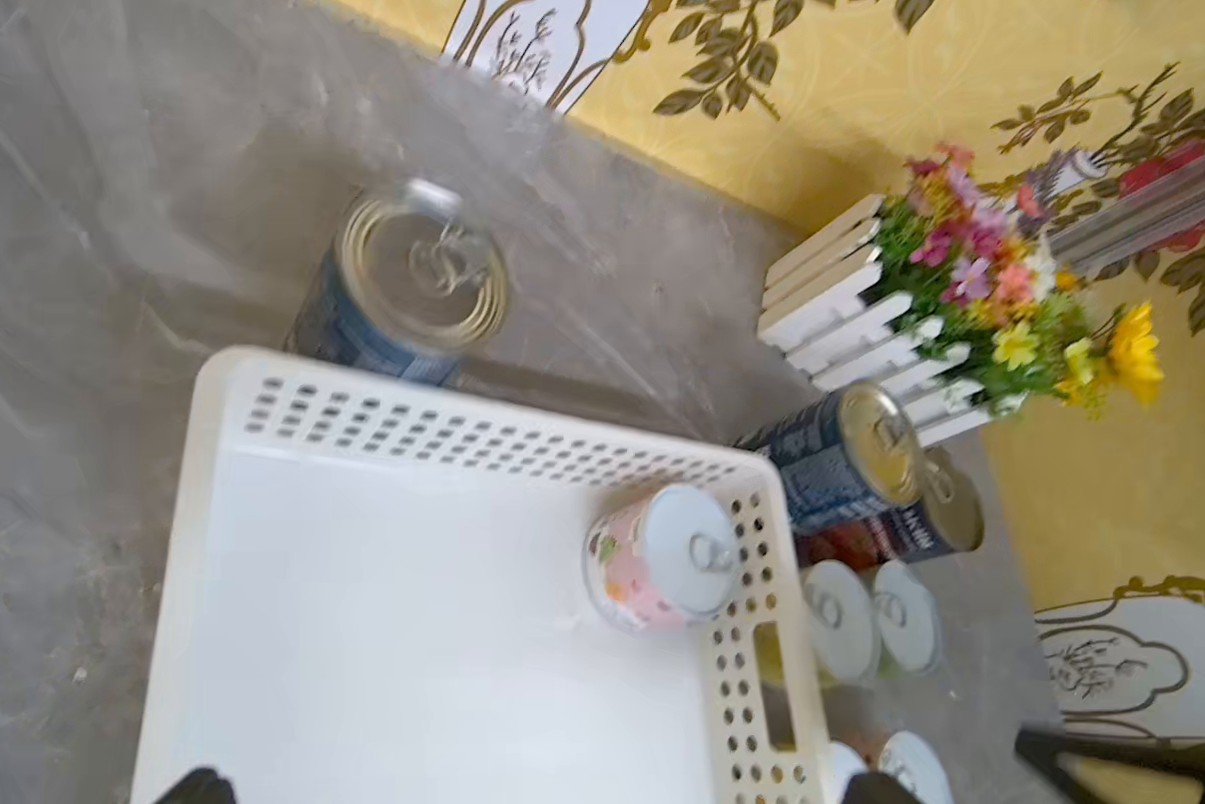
- the blue-labelled can near (406, 300) - width (centimeters): 8.2
- estimated depth of the blue-labelled can near (406, 300) (centimeters): 29.9
- est. distance the pink can near (659, 549) to the blue-labelled can near (406, 300) (centimeters): 19.8
- the pink can near (659, 549) real width (centimeters): 9.4
